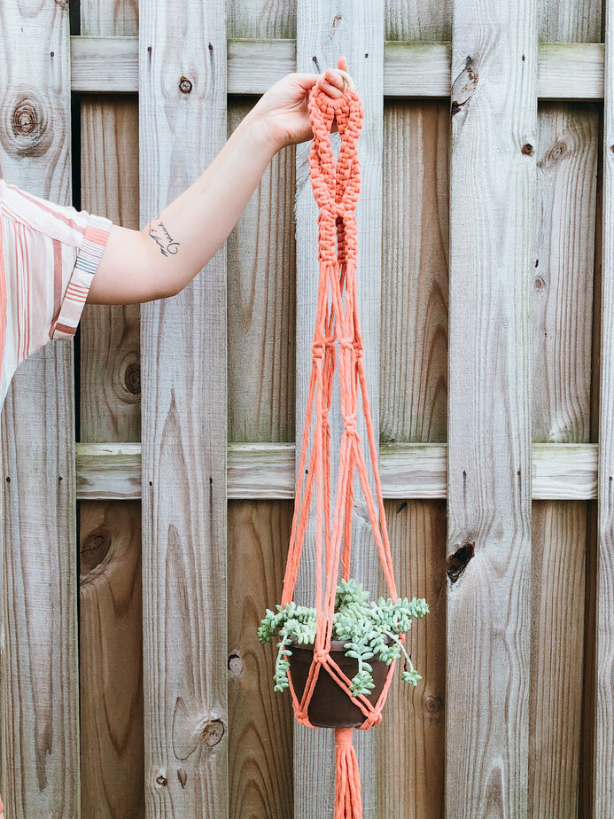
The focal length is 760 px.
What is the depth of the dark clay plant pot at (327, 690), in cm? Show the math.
Opposite edges: (289, 668), (388, 668)
True span ≈ 14.9 cm
Apparent span = 388 - 289 = 99 px
Depth = focal length · true span / apparent span = 760 · 14.9 / 99 = 114.4 cm
